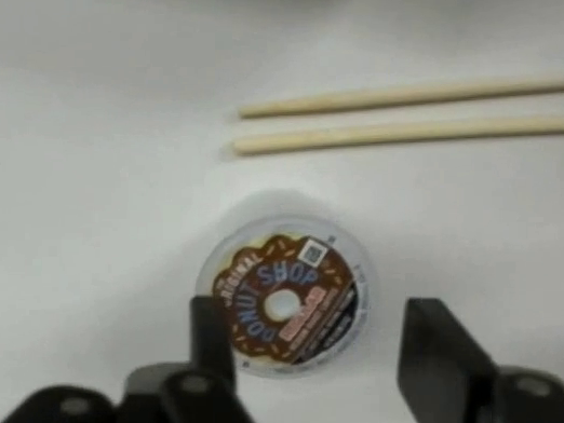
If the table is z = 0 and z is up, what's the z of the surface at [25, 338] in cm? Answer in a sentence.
Its height is 0.0cm.

